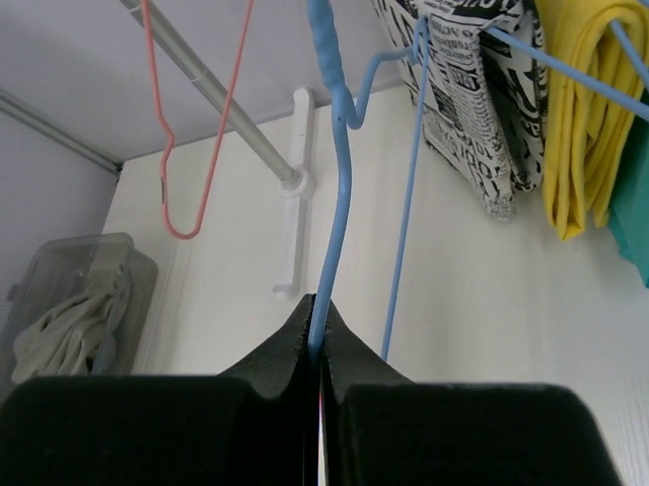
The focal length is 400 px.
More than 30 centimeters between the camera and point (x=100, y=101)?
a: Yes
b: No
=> a
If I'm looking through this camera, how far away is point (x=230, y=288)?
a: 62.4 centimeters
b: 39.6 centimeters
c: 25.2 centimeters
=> a
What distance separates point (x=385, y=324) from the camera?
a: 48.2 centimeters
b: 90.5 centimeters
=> a
